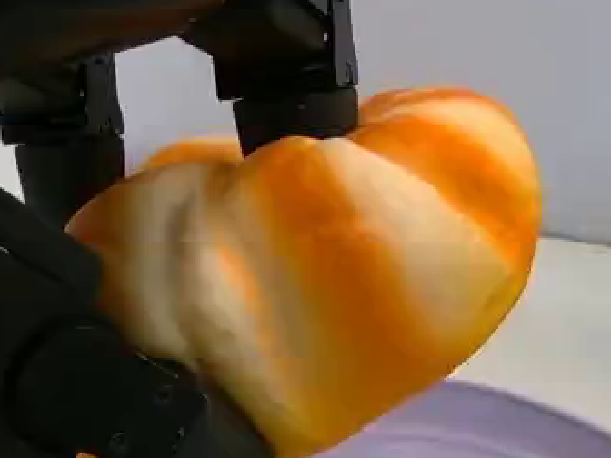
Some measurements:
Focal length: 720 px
Tell me how far into the scene pixel (160,113) sits, measured from the camera. (in m) Round it.
Roughly 0.47 meters from the viewpoint.

Which is nearer in depth, pixel (562,215) or pixel (544,444)?
The nearer one is pixel (544,444).

distance from camera to pixel (391,433) in m? Round it.
0.27 meters.

What is the depth value of pixel (559,395) in m? Round it.
The depth is 0.33 meters.

